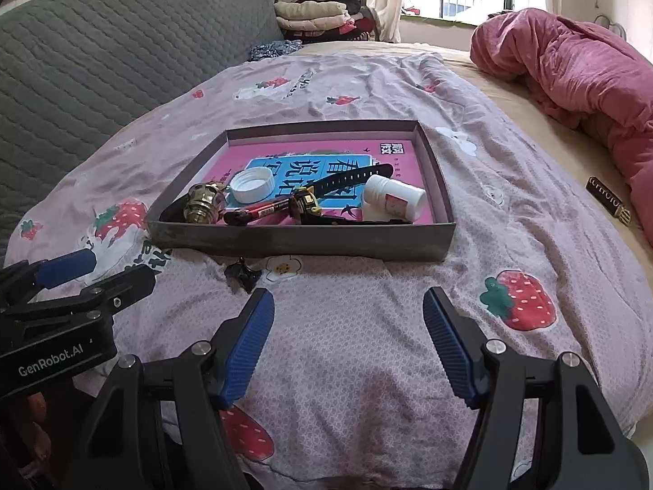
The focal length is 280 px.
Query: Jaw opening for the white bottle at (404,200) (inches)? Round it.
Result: 1
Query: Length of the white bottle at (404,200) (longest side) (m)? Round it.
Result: 0.05
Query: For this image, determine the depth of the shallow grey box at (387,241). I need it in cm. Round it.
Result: 21
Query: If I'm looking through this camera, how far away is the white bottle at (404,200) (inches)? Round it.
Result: 8
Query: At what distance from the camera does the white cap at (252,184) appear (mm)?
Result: 293
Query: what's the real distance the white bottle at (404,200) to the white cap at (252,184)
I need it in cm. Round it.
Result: 18
